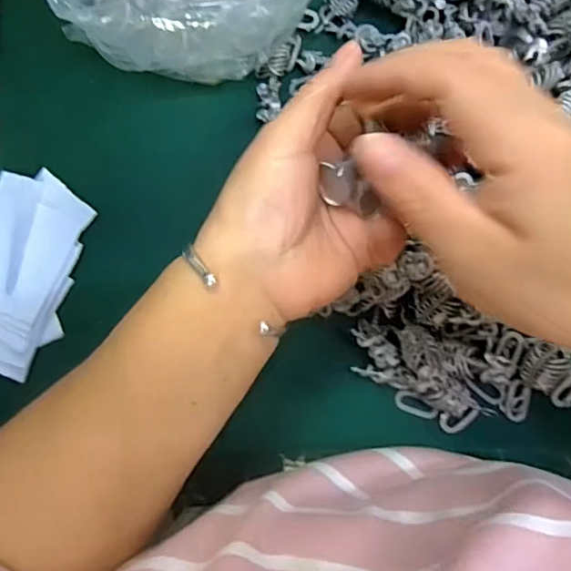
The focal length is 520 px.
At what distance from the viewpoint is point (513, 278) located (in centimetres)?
18.4

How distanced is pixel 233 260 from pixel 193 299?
0.93 inches

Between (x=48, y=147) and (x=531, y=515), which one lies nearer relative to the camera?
(x=531, y=515)

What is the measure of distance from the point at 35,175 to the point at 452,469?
308mm

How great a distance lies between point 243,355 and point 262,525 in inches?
2.71

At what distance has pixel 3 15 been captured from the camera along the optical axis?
0.33 metres

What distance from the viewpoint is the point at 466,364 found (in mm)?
314

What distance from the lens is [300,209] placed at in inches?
8.57

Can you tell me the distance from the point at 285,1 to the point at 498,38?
13.1 centimetres

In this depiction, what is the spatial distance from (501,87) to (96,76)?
271 millimetres

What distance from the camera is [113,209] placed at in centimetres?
33.8

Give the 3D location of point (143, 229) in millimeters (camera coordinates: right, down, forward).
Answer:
(-99, -40, 354)

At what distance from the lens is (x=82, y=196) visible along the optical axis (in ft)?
1.10

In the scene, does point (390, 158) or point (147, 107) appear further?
point (147, 107)

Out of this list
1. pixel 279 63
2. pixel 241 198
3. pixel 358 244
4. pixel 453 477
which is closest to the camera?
pixel 241 198

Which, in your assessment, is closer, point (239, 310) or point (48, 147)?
point (239, 310)

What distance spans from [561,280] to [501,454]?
0.586 feet

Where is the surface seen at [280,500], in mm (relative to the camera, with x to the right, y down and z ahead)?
(-4, 94, 242)

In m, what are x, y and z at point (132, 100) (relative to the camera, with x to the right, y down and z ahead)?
(-0.106, -0.128, 0.342)

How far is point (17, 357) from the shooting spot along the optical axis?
32.8 cm

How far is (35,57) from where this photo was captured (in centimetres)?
33.7

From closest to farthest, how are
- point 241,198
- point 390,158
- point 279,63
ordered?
1. point 390,158
2. point 241,198
3. point 279,63

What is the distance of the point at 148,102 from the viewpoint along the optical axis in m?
0.34
